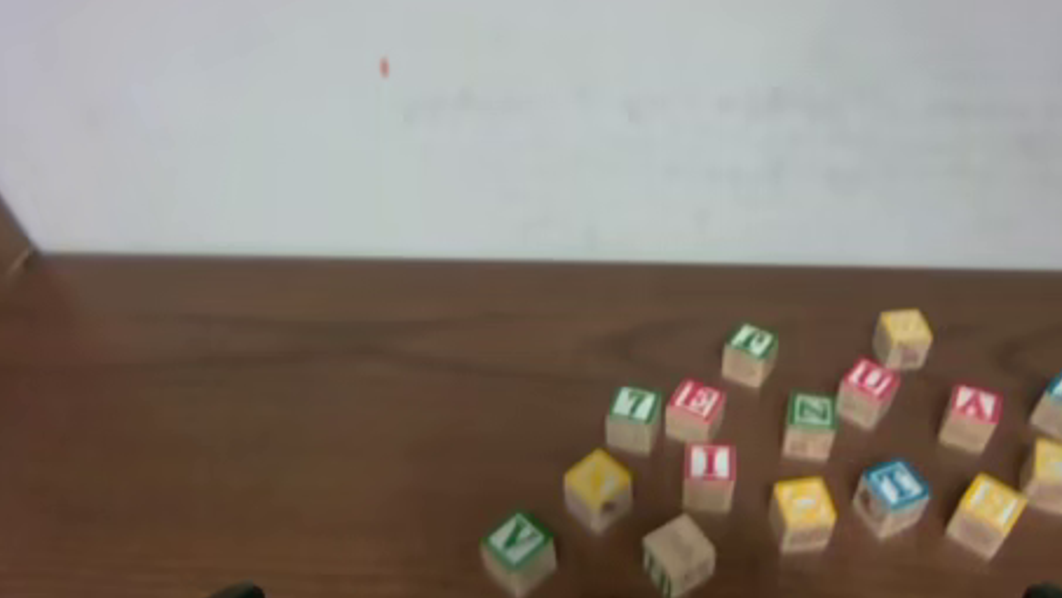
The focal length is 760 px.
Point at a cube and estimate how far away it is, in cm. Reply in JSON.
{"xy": [678, 547], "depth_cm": 42.1}
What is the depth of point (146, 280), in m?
0.632
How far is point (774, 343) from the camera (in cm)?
53.3
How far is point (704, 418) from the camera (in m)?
0.485
